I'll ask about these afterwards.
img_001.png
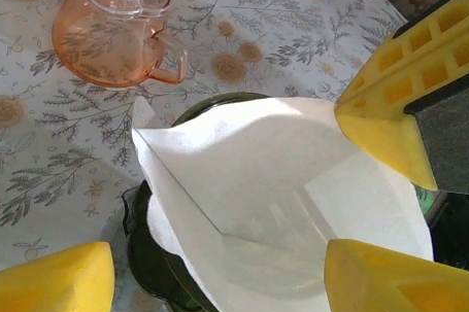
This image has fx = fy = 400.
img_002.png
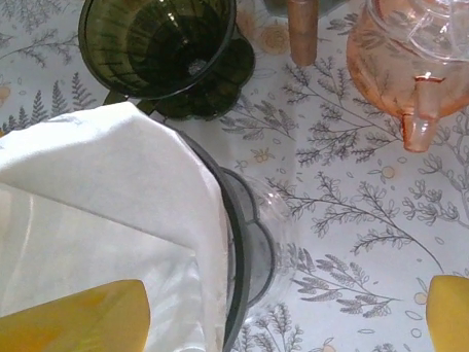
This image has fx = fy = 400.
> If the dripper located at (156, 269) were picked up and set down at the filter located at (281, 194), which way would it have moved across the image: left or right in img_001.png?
Right
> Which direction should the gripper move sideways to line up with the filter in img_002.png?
Left
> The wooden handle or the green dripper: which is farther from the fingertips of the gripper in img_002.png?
The green dripper
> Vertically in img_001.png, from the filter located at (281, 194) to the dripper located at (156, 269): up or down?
Down
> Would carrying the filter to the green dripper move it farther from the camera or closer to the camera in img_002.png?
Farther
